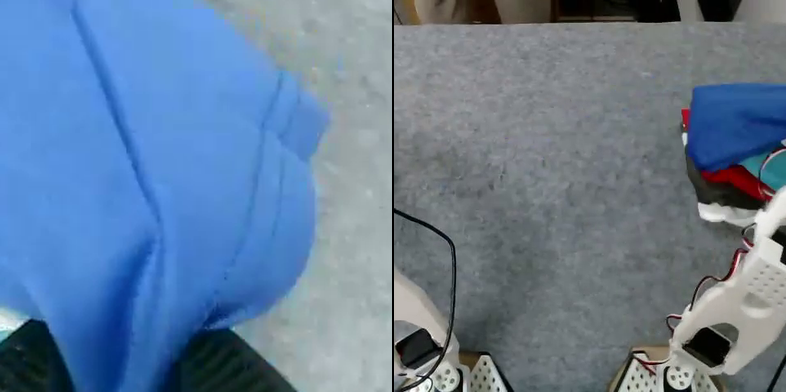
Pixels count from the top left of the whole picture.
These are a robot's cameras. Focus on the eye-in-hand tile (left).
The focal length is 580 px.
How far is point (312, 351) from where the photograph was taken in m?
0.335

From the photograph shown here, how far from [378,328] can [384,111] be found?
12.7cm

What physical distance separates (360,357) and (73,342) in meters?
0.271

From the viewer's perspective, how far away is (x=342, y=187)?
337mm

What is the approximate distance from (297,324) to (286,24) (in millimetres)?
163

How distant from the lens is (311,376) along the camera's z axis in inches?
13.20

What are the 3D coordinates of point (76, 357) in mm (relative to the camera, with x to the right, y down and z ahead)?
(-24, 32, 114)

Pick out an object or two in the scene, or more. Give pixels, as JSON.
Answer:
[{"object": "blue shirt", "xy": [7, 147]}]

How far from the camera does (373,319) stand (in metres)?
0.352

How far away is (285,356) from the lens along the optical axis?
12.89 inches

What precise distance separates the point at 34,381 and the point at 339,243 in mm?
263

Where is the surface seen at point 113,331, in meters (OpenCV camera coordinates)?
(-0.017, 0.029, 0.121)

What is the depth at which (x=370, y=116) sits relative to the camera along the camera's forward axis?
1.121 feet

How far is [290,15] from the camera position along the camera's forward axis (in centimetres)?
31.6

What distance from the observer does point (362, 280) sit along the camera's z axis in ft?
1.137
